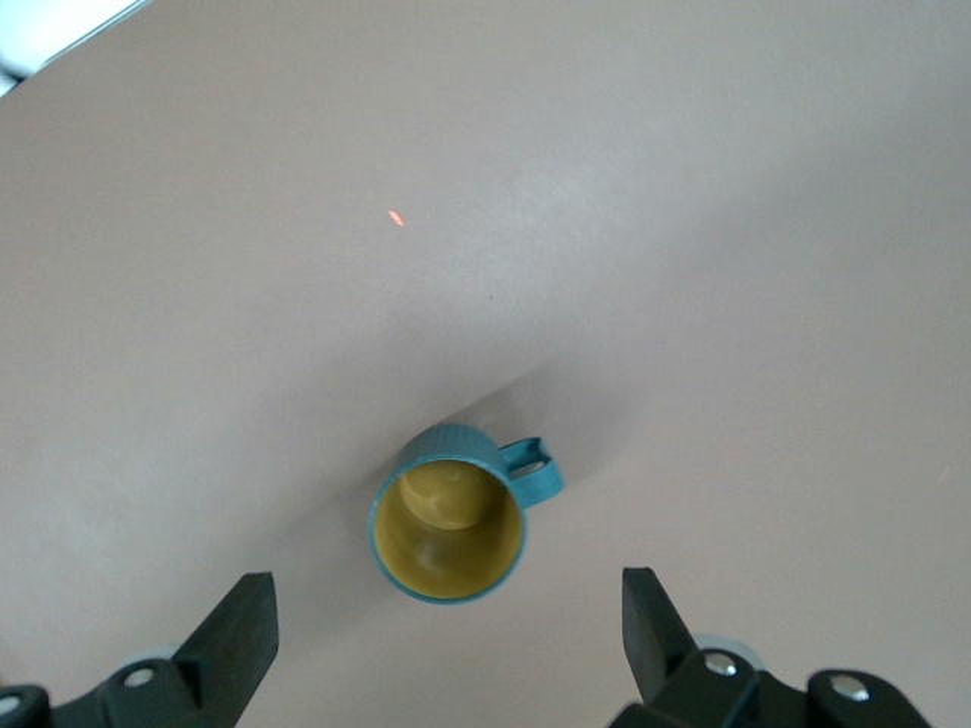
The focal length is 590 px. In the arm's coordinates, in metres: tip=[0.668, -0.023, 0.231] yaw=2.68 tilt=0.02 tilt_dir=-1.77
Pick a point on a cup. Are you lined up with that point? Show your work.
Cup: pixel (446, 522)
Spot straight below the gripper: (470, 437)
Gap right in the image ≈ -0.018 m
Gap up in the image ≈ -0.066 m
Image right, in the arm's axes = (cos(yaw), sin(yaw)) = (cos(2.68), sin(2.68)) = (-0.895, 0.445)
Image up, in the arm's axes = (-sin(yaw), cos(yaw)) = (-0.445, -0.895)
Move = gap right × image right + gap up × image up = -0.018 × (-0.895, 0.445) + (-0.066) × (-0.445, -0.895) = (0.045, 0.051) m
New position = tip + move = (0.668, -0.023) + (0.045, 0.051) = (0.713, 0.028) m
Distance to move = √(0.045² + 0.051²) = 0.068 m
Lined up (within 0.02 m)? 0.068 ≥ 0.02, so no
